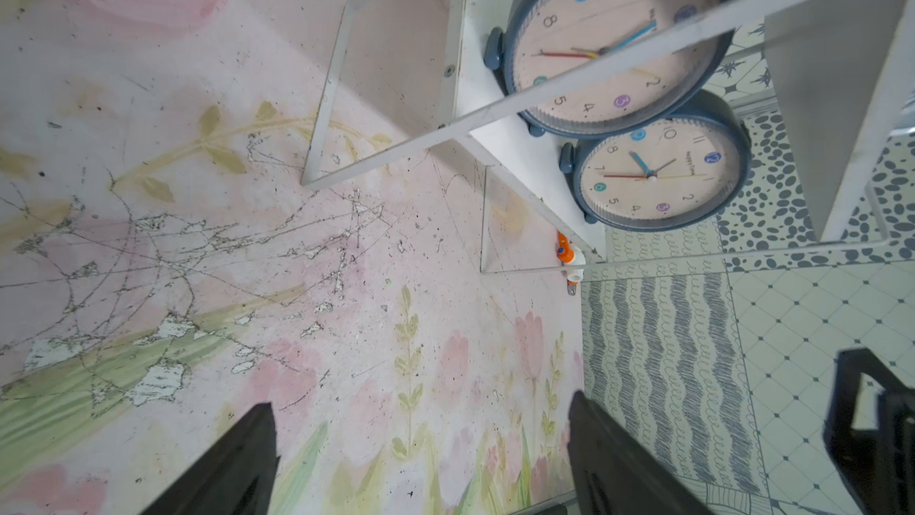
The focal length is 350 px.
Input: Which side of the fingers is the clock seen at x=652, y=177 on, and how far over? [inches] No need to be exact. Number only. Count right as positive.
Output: +8
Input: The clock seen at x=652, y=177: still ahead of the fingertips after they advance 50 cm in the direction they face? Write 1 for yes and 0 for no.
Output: 0
